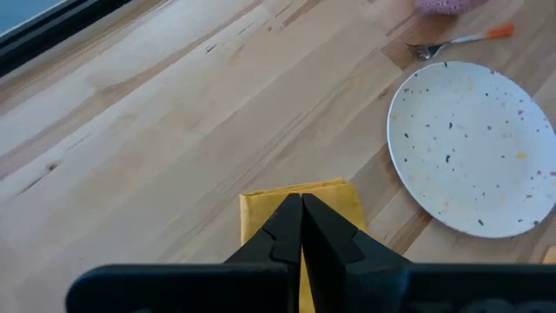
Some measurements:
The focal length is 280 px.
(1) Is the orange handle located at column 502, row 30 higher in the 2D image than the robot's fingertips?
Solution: yes
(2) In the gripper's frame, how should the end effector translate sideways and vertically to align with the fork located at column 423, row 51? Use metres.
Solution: 0.168 metres to the right and 0.063 metres up
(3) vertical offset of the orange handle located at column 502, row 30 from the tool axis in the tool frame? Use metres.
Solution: 0.090 metres up
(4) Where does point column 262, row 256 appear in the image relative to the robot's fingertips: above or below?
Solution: below
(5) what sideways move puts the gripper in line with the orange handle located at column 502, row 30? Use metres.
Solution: 0.287 metres to the right
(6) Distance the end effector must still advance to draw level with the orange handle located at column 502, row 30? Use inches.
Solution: 12.4 inches
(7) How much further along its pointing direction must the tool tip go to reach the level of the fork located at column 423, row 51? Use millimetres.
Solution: 278 millimetres
